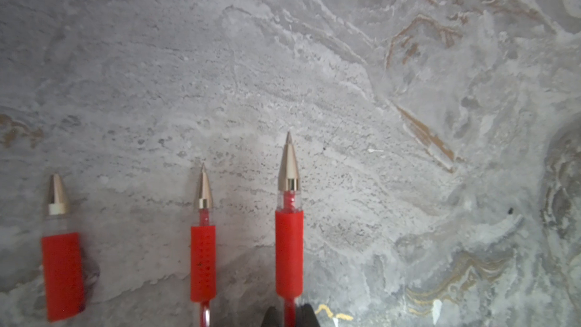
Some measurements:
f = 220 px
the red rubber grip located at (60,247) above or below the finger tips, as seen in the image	above
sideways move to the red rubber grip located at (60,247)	left 0.09 m
